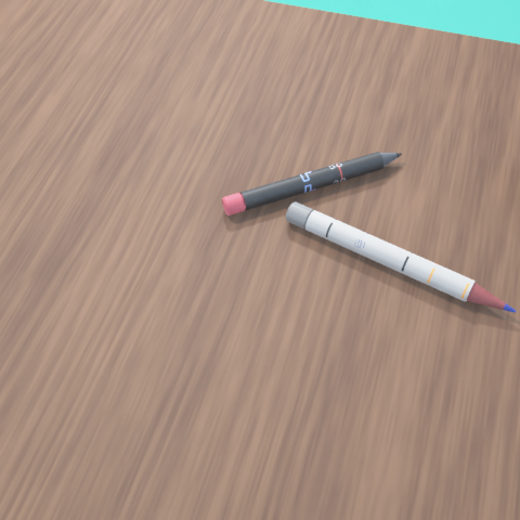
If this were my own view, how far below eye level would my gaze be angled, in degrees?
55

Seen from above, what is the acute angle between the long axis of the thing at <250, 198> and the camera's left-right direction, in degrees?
20

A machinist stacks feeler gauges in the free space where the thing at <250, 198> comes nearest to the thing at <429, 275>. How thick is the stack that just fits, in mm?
9

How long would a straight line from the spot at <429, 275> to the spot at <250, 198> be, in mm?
110

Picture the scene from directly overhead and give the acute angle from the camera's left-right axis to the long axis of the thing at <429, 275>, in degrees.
31

